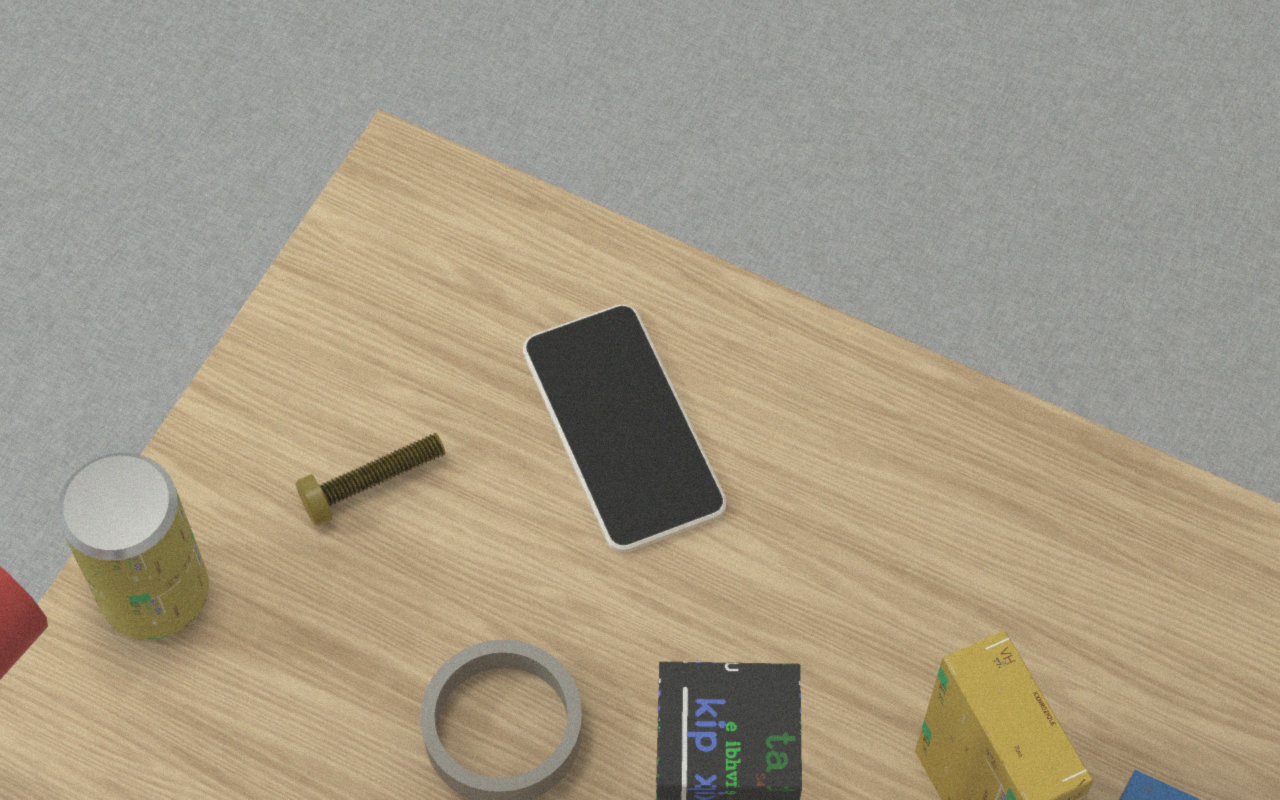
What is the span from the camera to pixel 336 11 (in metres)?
2.801

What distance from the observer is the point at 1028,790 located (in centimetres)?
123.5

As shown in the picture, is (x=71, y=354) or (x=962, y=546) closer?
(x=962, y=546)

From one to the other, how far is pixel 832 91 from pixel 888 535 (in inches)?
53.54

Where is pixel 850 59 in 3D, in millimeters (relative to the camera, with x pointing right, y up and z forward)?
(241, 390, 2771)

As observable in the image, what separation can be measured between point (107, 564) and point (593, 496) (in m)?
0.299

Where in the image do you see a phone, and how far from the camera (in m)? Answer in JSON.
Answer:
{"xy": [624, 428], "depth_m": 1.487}

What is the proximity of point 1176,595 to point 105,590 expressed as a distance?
627mm

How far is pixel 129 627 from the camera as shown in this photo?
4.624 feet

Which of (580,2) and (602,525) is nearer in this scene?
(602,525)

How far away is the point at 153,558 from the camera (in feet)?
4.391

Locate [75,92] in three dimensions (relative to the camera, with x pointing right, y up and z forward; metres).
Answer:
(-0.641, 0.349, 2.746)

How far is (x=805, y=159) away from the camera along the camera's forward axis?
8.876 feet

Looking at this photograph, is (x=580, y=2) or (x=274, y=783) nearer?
(x=274, y=783)

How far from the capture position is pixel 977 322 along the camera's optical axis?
2606 mm

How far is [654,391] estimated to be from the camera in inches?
59.02

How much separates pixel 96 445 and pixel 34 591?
173mm

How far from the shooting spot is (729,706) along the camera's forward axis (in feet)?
3.924
